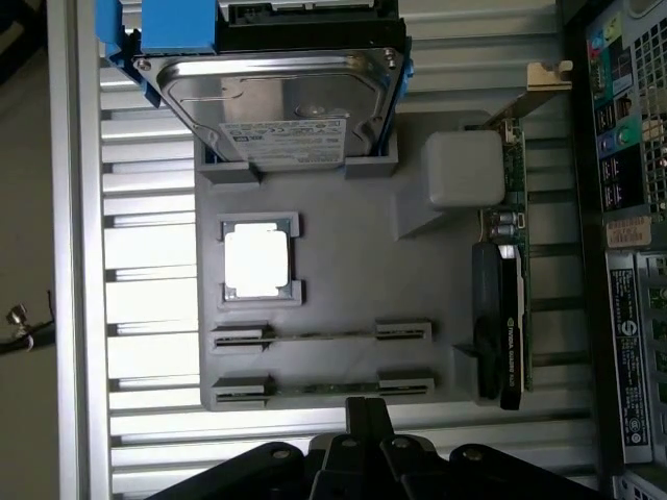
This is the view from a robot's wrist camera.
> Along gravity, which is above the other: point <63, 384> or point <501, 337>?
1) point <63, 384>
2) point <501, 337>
2
